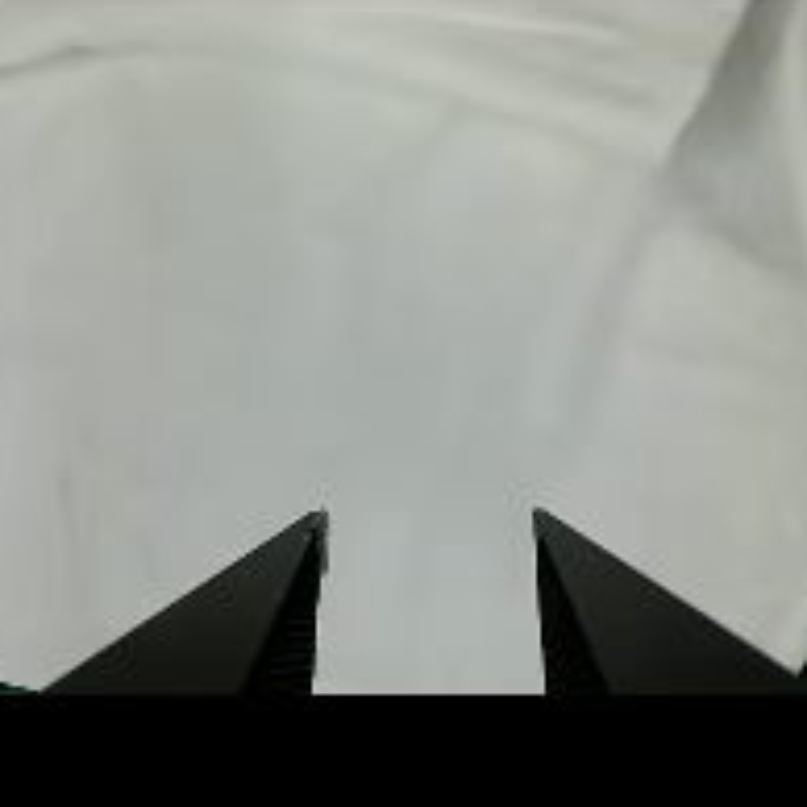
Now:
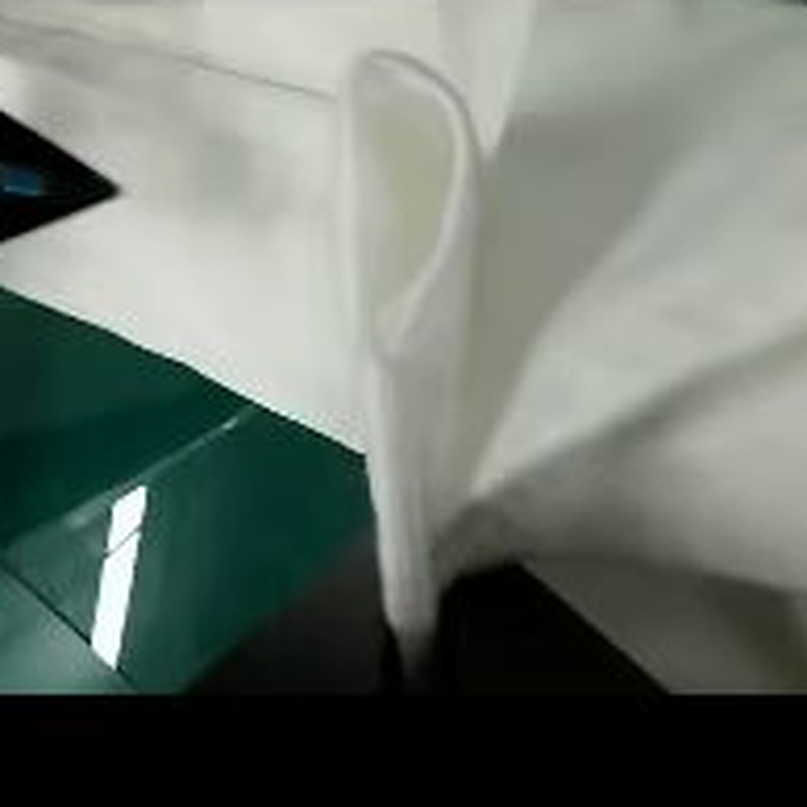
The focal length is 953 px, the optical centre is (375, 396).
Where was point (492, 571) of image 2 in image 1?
on the gripper
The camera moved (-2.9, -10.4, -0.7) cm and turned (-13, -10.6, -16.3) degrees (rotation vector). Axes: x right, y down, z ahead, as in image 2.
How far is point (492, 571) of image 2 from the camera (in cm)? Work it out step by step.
In image 1: it moves with the camera, so can't triangulate
Depth ≈ 13.6 cm
